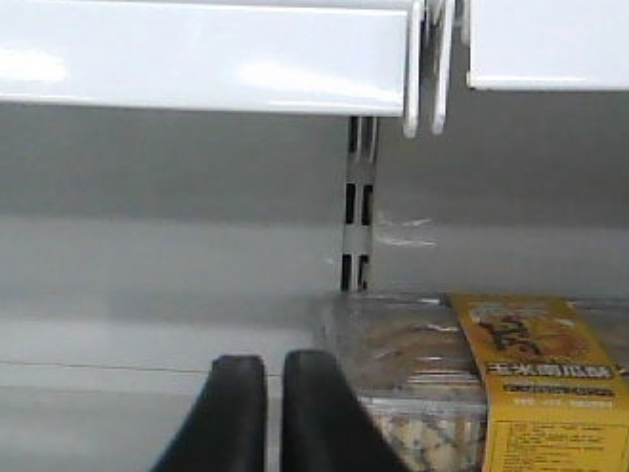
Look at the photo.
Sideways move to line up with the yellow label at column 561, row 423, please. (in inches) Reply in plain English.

Lining my fingers up with the yellow label at column 561, row 423 takes a sideways move of 5.9 inches right.

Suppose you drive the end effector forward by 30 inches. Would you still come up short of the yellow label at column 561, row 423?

no

